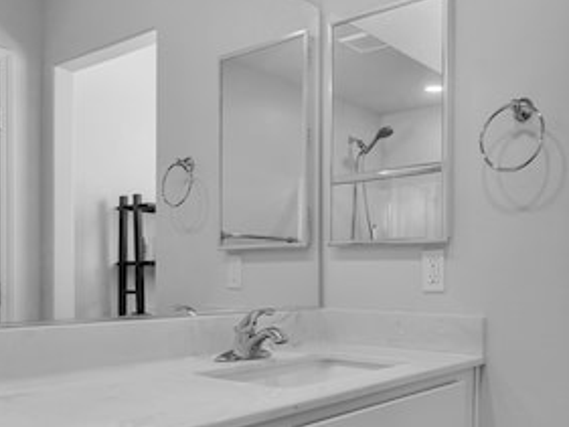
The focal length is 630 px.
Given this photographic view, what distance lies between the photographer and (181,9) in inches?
71.6

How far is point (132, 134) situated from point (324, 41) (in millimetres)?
751

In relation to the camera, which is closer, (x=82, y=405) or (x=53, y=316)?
(x=82, y=405)

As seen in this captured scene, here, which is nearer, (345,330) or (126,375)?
(126,375)

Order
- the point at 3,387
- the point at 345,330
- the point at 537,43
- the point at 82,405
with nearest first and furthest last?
the point at 82,405
the point at 3,387
the point at 537,43
the point at 345,330

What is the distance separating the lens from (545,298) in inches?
59.4

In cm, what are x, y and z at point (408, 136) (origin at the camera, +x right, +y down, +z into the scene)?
(36, -22, 184)

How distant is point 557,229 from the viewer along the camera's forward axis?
1.50 meters

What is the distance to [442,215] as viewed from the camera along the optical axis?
173 cm

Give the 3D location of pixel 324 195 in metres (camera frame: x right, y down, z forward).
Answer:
(0.14, -0.05, 2.07)

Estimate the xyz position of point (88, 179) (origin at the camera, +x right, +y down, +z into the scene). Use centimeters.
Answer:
(-44, -7, 159)

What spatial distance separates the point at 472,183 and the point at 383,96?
0.41 m

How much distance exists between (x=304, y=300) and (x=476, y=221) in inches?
24.6

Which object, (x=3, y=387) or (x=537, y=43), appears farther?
(x=537, y=43)

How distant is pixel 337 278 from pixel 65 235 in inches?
32.3

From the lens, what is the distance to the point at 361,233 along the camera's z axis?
1.93 m

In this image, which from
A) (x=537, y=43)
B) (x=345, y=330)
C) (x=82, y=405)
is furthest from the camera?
(x=345, y=330)

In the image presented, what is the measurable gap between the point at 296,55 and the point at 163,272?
2.72ft

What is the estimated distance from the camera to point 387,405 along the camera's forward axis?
129 cm

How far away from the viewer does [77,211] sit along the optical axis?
156 centimetres

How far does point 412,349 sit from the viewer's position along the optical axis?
175 cm

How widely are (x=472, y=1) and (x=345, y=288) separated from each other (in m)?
0.91

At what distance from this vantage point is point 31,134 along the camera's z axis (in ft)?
4.86
